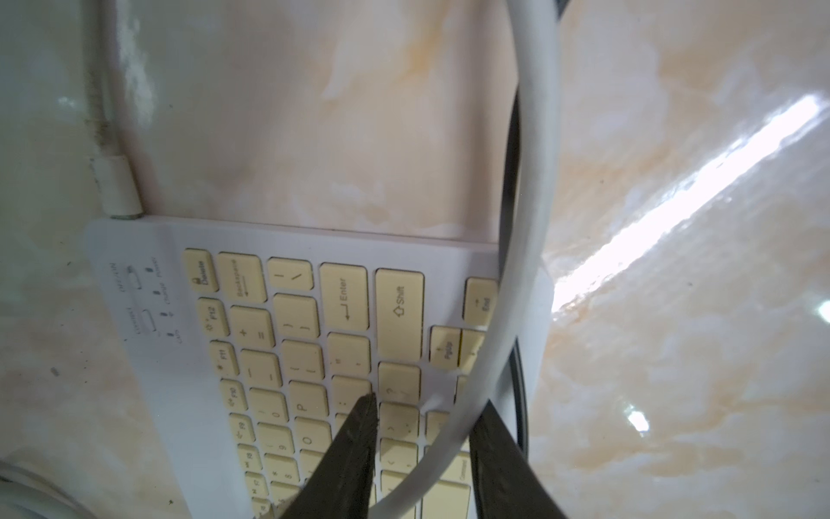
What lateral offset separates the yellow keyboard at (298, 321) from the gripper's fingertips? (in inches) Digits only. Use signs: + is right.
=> -1.6
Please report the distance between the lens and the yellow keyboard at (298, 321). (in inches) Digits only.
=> 3.7
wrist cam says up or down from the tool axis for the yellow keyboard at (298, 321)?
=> up
